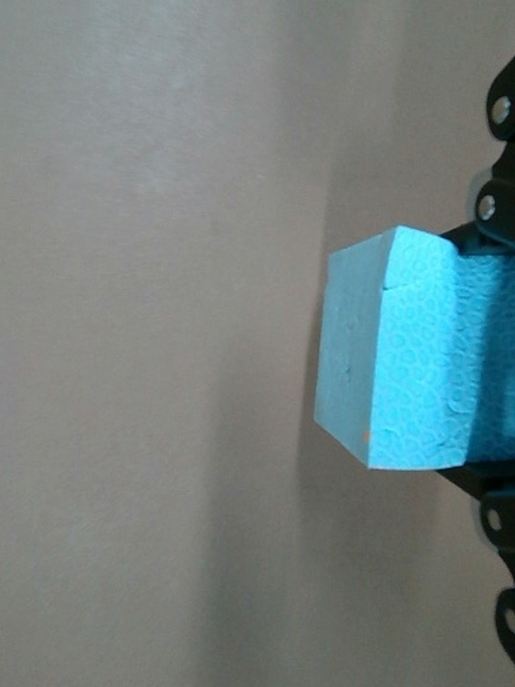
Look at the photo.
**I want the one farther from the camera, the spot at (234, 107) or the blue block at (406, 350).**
The spot at (234, 107).

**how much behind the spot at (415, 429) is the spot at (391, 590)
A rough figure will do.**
127 millimeters.

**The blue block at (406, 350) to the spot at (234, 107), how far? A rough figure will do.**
158 millimeters.

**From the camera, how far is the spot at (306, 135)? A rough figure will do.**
232 millimeters.

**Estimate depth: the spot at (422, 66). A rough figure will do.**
237 millimeters.

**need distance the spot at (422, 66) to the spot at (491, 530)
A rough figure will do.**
209 millimeters.

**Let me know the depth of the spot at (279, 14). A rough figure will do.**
227 millimeters.

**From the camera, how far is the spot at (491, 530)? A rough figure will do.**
116 millimeters.

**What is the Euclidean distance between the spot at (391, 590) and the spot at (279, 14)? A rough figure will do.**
269 millimeters.

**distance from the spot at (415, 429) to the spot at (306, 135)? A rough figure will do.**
159 millimeters.

